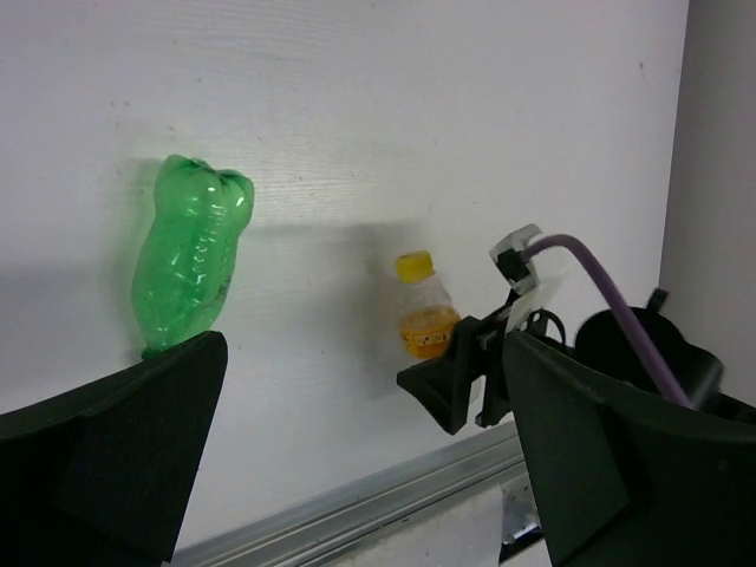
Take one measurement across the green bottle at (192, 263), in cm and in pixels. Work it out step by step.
Physical size ≈ 5.9 cm
Edge pixels: (141, 251), (231, 272)
Size in the image = √((231 − 141)² + (272 − 251)²) = 92 px
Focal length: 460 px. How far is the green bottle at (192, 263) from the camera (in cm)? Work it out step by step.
Distance from the camera = focal length × physical size / size in the image = 460 × 5.9 / 92 = 29.5 cm
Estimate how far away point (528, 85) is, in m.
0.504
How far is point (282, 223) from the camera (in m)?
0.379
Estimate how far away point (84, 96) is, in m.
0.294
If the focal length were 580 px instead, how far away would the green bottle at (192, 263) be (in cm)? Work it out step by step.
Distance from the camera = focal length × physical size / size in the image = 580 × 5.9 / 92 = 37.2 cm
